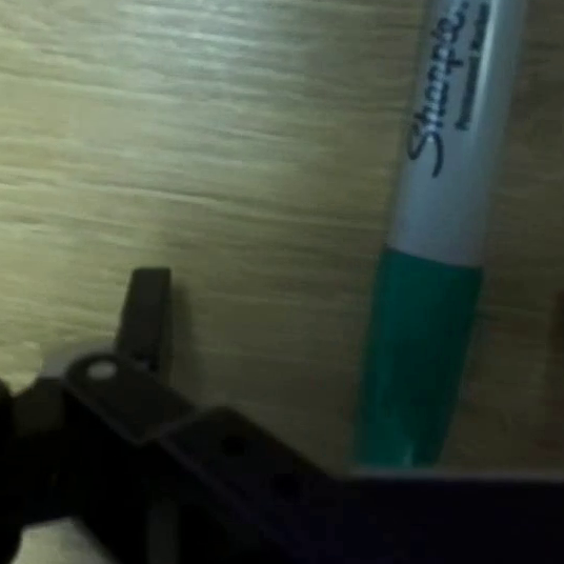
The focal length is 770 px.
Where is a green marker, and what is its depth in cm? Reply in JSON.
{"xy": [451, 123], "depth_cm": 14.5}
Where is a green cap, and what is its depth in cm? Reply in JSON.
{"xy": [421, 346], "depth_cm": 15.1}
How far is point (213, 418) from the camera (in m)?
0.100
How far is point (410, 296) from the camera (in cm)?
15.1
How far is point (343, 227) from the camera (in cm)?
17.0
